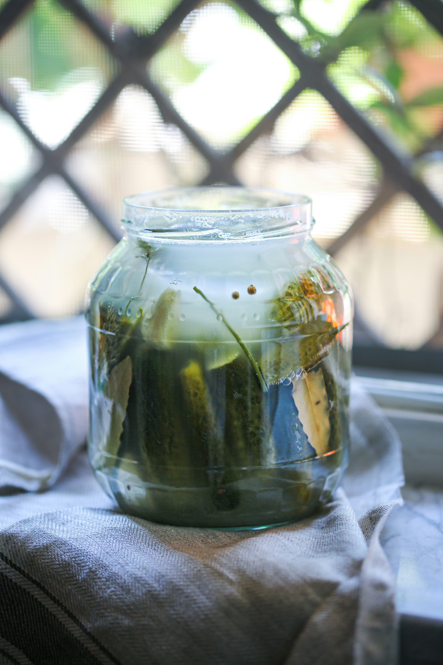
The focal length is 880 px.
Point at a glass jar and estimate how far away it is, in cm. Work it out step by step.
Location: (218, 359)
Edge pixels: (216, 186), (221, 526)
Size in pixels = √((221 - 216)² + (526 - 186)²) = 340 px
True size ≈ 15.9 cm
Depth = focal length · true size / size in pixels = 880 · 15.9 / 340 = 41.2 cm
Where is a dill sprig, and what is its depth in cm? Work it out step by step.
Location: (239, 341)
Edge pixels: (195, 286), (267, 392)
Size in pixels = √((267 - 195)² + (392 - 286)²) = 128 px
True size ≈ 5.8 cm
Depth = focal length · true size / size in pixels = 880 · 5.8 / 128 = 39.9 cm
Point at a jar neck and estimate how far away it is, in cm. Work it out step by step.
Location: (216, 215)
Edge pixels: (123, 216), (310, 213)
Size in pixels = √((310 - 123)² + (216 - 213)²) = 187 px
True size ≈ 9.0 cm
Depth = focal length · true size / size in pixels = 880 · 9.0 / 187 = 42.4 cm
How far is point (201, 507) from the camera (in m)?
0.409
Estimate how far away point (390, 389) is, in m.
0.564
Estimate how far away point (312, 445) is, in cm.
41.5
